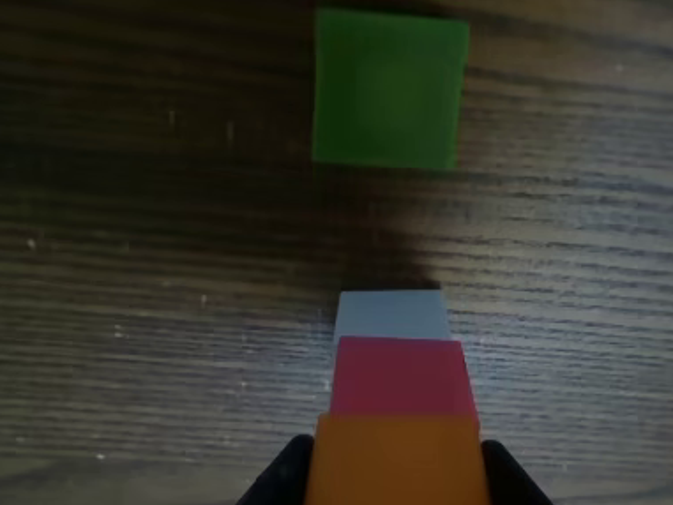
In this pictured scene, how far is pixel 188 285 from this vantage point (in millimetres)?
145

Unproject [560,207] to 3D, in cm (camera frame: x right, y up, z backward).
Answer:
(5.4, 1.1, -13.2)

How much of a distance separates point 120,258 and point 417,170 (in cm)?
7.4

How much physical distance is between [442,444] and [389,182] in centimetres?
6.7

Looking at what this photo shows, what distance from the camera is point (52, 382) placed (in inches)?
6.24

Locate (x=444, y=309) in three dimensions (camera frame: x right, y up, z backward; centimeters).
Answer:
(2.5, -1.3, -13.2)

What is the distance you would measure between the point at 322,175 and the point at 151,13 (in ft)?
0.16

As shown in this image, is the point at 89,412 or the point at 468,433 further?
the point at 89,412

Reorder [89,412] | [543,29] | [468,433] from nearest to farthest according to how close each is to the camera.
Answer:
[468,433]
[543,29]
[89,412]

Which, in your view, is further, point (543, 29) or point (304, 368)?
point (304, 368)

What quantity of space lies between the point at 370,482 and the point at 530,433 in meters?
0.10

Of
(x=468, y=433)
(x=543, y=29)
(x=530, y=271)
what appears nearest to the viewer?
(x=468, y=433)

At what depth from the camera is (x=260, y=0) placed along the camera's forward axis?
0.12 m

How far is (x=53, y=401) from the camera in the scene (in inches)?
6.34

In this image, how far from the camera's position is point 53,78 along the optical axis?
12.9 centimetres

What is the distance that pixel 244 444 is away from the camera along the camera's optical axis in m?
0.16

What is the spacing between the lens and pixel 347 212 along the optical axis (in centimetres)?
13.6

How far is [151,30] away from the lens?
4.89 inches

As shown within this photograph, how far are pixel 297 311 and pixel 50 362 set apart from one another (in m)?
0.07

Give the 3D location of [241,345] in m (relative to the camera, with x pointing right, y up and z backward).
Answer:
(-0.024, -0.024, -0.151)

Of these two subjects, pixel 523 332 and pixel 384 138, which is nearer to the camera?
pixel 384 138

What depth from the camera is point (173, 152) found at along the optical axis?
13.3 cm

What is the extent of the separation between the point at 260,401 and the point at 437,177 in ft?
0.25
